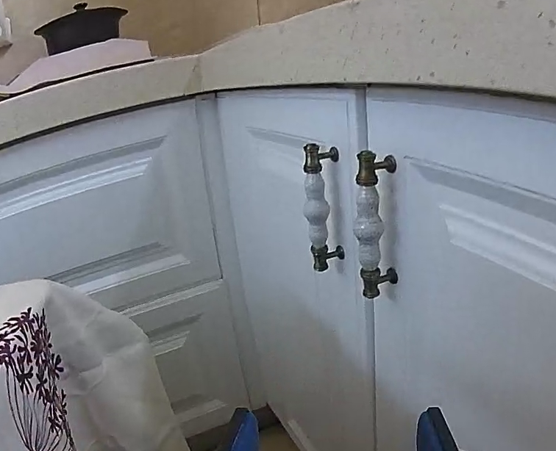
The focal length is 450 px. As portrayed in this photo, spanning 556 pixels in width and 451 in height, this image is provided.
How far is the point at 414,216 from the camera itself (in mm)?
317

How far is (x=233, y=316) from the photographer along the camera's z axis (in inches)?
32.03

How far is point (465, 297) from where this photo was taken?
0.922 ft

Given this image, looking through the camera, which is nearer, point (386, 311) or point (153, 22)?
point (386, 311)

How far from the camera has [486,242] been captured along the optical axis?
255 millimetres

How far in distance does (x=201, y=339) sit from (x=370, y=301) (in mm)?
477

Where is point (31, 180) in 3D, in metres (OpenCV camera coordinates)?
(-0.367, -0.081, 0.606)

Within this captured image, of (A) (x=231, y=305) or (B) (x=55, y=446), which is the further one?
(A) (x=231, y=305)

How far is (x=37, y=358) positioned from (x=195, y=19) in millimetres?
1057

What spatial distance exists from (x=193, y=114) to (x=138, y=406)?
438 mm

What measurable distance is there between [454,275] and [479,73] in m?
0.144

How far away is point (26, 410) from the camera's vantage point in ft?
0.832

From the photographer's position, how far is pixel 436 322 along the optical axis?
0.316m

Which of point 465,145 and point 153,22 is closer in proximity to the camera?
point 465,145

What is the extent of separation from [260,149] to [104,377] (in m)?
0.322

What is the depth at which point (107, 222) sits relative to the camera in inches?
26.51

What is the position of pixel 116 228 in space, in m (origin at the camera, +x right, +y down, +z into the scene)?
(-0.253, -0.002, 0.683)

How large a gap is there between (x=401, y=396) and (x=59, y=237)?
0.541 metres

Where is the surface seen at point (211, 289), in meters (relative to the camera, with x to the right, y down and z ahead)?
(-0.117, 0.108, 0.783)

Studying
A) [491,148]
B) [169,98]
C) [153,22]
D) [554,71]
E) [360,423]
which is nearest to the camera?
[554,71]

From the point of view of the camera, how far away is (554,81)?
158mm

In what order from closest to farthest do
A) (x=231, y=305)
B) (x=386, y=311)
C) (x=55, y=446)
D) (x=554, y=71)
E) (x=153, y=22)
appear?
(x=554, y=71)
(x=55, y=446)
(x=386, y=311)
(x=231, y=305)
(x=153, y=22)

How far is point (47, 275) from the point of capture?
0.648 meters
